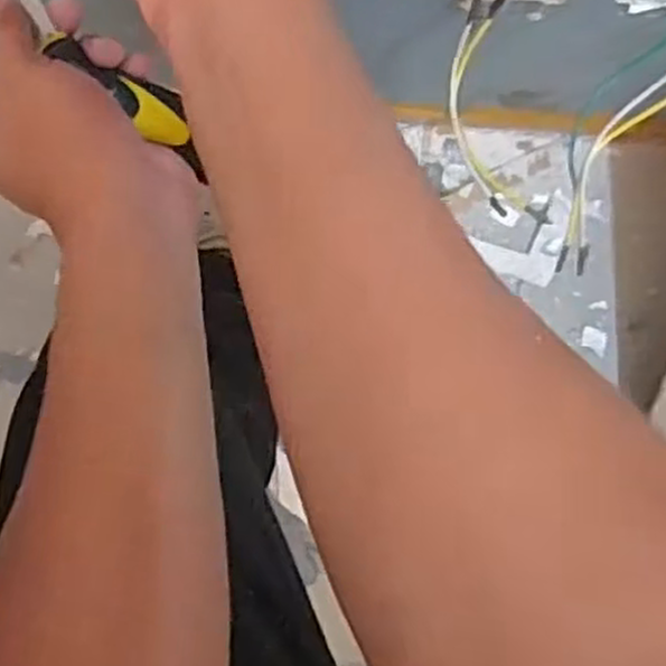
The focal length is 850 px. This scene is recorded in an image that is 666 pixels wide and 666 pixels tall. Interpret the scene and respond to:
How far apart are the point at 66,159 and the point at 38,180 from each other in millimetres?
17

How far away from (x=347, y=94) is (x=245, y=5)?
4.4 cm

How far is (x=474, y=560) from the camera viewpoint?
0.741 feet

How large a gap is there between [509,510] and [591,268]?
0.745 m

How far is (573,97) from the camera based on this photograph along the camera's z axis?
841 millimetres

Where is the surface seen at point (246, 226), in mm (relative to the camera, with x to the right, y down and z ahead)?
(-28, -34, 267)

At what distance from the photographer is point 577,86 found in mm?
831

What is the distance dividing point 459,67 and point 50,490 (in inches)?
16.13

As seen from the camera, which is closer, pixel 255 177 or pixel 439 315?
pixel 439 315

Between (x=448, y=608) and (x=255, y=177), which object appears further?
(x=255, y=177)

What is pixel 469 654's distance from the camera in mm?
226

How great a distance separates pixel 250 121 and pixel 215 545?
0.153 m

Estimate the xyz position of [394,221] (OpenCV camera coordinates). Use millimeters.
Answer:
(16, -32, 241)

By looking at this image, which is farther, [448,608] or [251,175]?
[251,175]

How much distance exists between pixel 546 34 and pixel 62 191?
0.637 metres

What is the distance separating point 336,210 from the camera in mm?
246

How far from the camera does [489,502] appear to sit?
0.228 metres

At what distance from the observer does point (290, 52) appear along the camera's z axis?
0.250 metres

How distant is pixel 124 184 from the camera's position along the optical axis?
12.26 inches

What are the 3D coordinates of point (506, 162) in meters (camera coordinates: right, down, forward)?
(0.179, -0.182, 0.926)

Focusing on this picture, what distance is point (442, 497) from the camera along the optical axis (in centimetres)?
23.0
